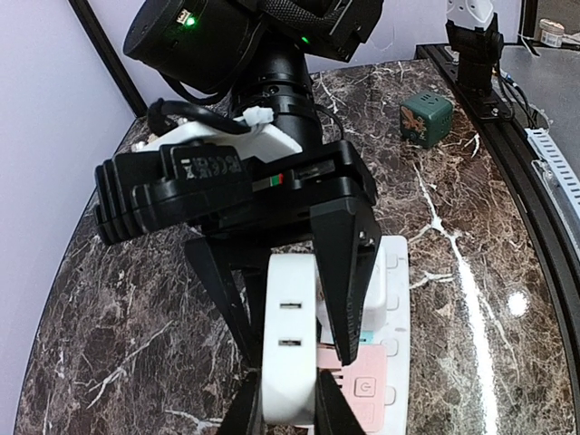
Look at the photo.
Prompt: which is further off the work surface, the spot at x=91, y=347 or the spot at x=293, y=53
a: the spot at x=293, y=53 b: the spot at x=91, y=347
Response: a

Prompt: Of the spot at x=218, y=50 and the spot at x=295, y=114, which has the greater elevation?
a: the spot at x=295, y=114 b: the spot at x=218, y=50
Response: b

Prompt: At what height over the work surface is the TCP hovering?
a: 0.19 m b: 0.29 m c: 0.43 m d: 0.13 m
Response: a

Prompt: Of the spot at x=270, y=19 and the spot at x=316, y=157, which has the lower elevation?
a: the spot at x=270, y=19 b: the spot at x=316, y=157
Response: b

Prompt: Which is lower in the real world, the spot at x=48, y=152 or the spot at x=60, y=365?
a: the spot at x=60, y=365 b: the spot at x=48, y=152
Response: a

